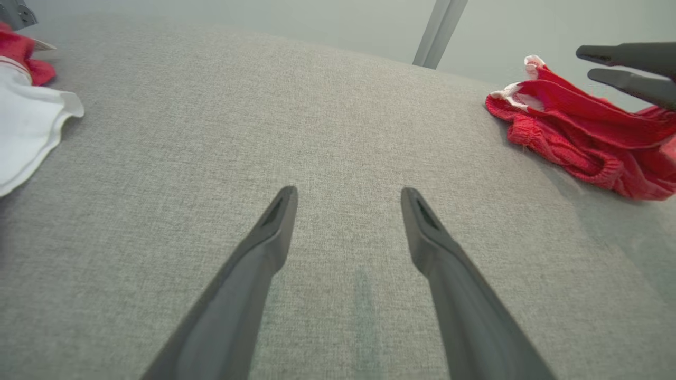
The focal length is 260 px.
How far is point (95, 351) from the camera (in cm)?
10.0
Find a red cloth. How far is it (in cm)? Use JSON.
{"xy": [611, 144], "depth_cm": 21.3}
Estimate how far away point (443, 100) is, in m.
0.294
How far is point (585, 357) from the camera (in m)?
0.137
